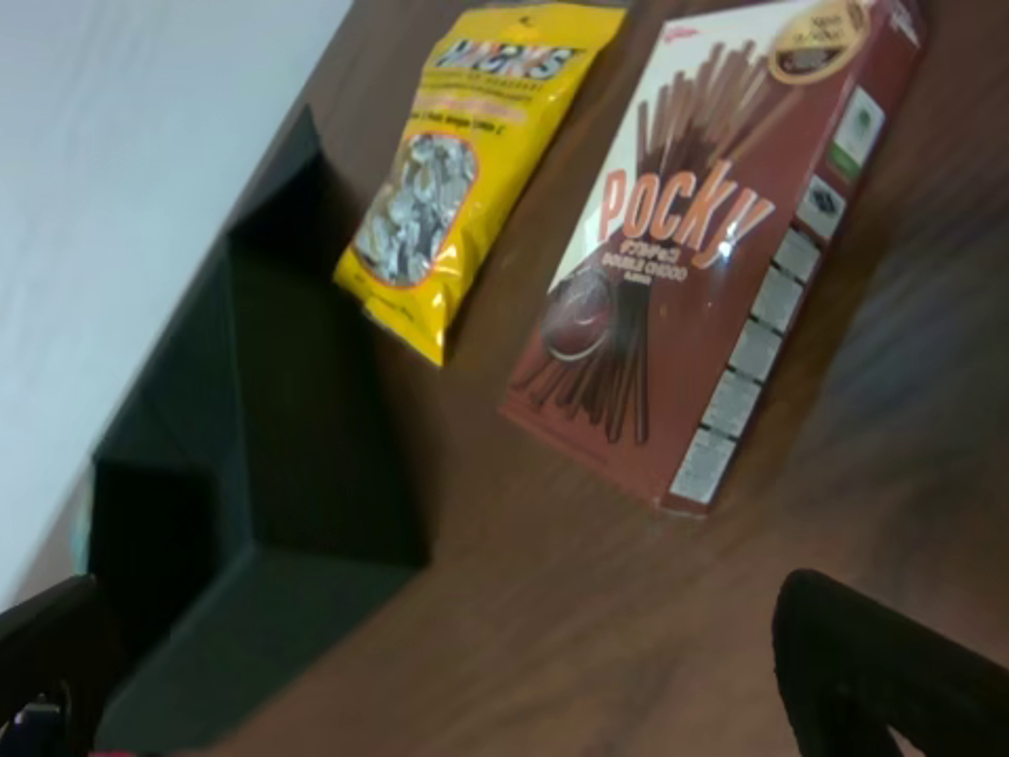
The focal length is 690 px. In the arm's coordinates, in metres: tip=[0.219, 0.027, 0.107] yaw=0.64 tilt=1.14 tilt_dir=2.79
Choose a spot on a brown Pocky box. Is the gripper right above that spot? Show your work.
Brown Pocky box: at (772, 80)
Going straight down, the gripper lands at: (813, 655)
Error right in the image ≈ 0.033 m, ignoring height (the point only appears left of the landing spot because of the viewpoint)
Error up in the image ≈ 0.148 m
Image right, in the arm's axes = (cos(yaw), sin(yaw)) = (cos(0.64), sin(0.64)) = (0.802, 0.597)
Image up, in the arm's axes = (-sin(yaw), cos(yaw)) = (-0.597, 0.802)
Move = error right × image right + error up × image up = 0.033 × (0.802, 0.597) + 0.148 × (-0.597, 0.802) = (-0.062, 0.138) m
Goal = tip + move = (0.219, 0.027) + (-0.062, 0.138) = (0.157, 0.165) m
Length of the move = √((-0.062)² + 0.138²) = 0.151 m
Lined up (within 0.02 m)? 0.151 ≥ 0.02, so no
